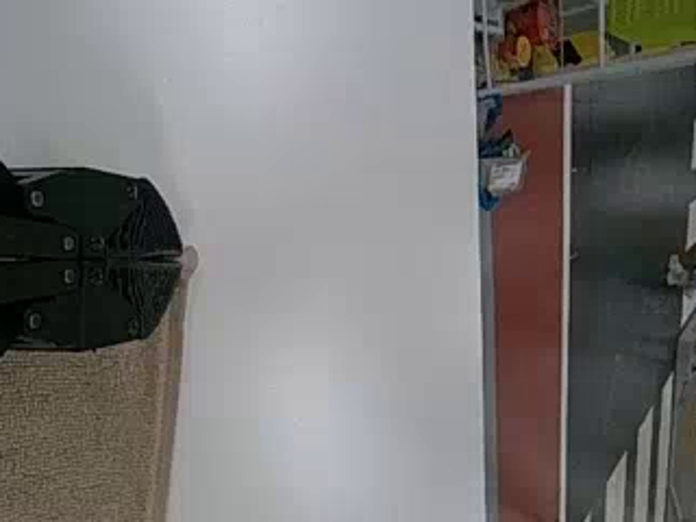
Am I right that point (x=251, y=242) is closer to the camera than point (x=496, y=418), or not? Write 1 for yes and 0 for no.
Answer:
1
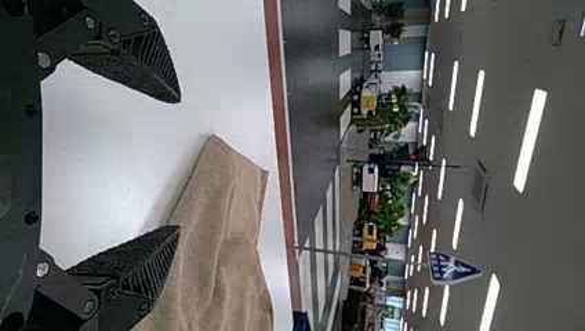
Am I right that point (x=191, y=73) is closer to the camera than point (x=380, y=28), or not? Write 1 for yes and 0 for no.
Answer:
1
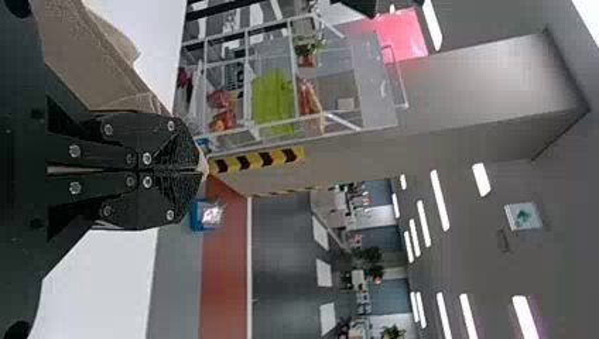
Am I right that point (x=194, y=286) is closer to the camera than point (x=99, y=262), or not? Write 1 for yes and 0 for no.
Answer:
0
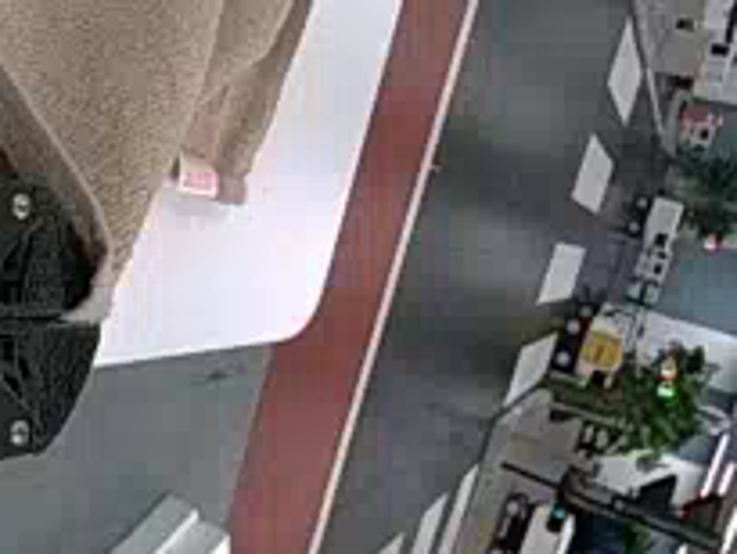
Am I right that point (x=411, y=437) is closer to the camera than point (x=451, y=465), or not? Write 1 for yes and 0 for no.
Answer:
1
